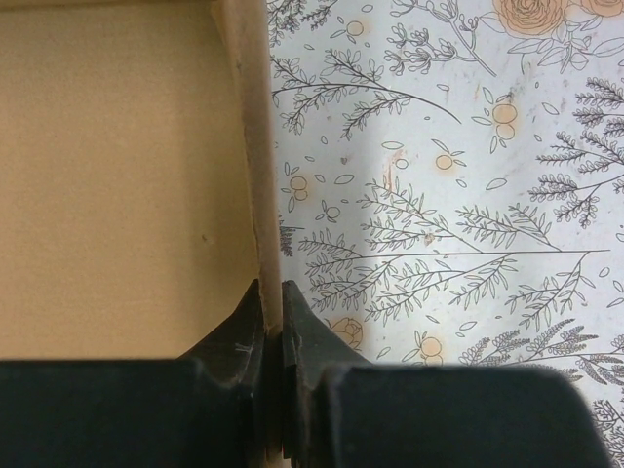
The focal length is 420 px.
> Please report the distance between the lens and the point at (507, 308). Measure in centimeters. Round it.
22 centimeters
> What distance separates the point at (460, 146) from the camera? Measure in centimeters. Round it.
23 centimeters
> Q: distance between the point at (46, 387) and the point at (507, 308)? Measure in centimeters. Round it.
23 centimeters
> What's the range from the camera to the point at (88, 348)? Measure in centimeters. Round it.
17 centimeters
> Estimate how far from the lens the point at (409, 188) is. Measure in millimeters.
230 millimeters
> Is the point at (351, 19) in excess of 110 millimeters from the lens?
yes
